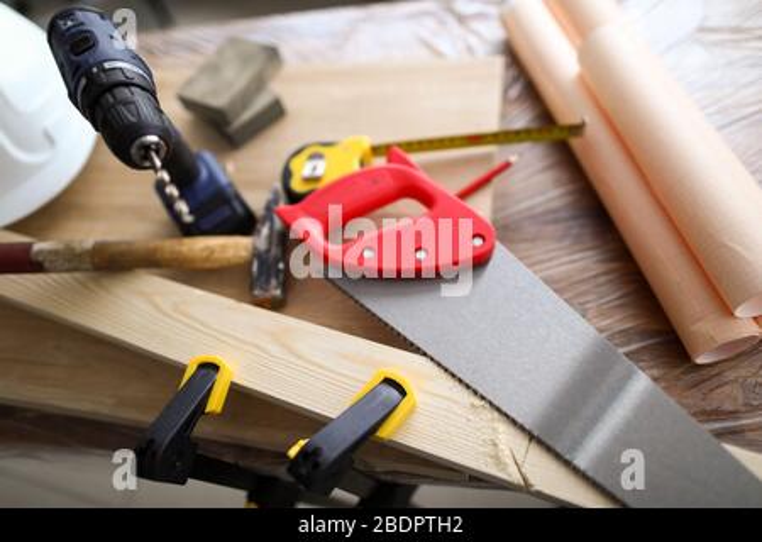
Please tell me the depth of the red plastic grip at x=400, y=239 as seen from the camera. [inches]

24.2 in

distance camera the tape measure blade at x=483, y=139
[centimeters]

69.6 cm

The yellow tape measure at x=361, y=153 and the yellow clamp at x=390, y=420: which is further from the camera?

the yellow tape measure

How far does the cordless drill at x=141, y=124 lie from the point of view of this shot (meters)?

0.551 m

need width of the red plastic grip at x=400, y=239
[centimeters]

8.3 cm

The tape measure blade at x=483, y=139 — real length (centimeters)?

15.8 cm

